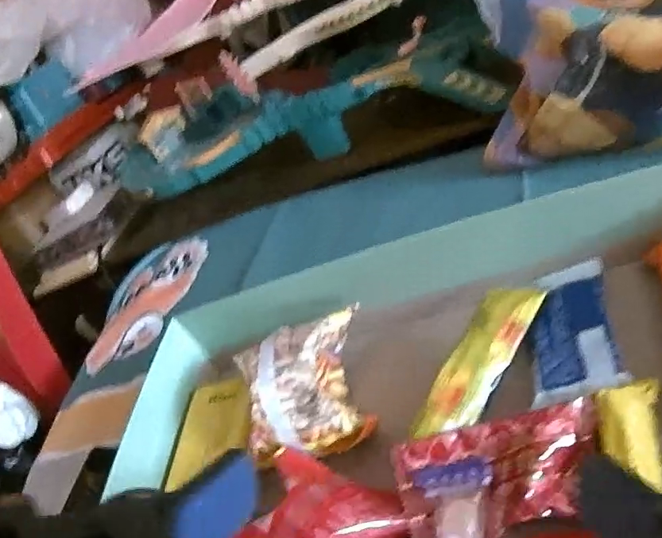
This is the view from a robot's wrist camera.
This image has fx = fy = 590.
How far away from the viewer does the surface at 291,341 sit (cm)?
30.0 cm

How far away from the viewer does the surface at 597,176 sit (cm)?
36.4 cm

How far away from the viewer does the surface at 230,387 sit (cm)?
35.4 cm

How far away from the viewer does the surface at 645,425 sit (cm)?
19.9 cm

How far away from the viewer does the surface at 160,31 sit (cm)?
61.8 cm

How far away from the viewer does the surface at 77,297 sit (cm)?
78.4 cm

